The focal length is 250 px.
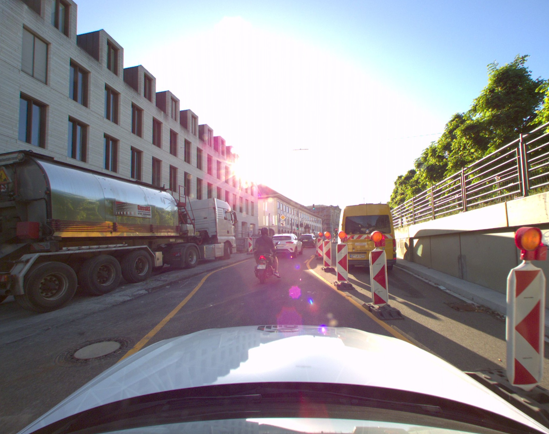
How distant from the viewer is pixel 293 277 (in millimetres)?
8242

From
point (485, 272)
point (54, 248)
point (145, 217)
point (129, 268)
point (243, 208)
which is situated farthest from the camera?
point (243, 208)

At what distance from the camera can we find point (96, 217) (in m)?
6.68

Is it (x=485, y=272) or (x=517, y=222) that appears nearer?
(x=517, y=222)

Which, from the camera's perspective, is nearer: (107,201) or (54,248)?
(54,248)

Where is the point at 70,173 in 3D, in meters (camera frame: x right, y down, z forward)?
(-5.25, -1.08, 6.45)

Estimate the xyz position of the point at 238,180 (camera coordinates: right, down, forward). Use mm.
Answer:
(-5923, -5674, 40750)

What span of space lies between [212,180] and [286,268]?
25006 millimetres

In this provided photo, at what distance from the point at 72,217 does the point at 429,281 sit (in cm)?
962

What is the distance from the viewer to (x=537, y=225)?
4.34 m

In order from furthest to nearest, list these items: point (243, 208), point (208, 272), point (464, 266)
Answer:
point (243, 208) → point (208, 272) → point (464, 266)

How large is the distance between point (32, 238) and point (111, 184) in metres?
2.60

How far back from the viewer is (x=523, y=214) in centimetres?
448

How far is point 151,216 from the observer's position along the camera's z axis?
28.8 feet

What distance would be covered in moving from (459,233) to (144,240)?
9.98 m

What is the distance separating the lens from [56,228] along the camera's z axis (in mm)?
5701

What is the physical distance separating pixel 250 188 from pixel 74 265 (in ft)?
131

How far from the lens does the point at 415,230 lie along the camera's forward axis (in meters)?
9.96

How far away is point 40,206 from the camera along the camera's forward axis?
18.8ft

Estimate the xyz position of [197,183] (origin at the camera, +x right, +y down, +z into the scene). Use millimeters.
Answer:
(-9163, -3854, 29637)

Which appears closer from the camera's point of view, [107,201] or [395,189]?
[107,201]

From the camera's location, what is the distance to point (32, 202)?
5698mm

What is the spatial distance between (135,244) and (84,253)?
1.81m
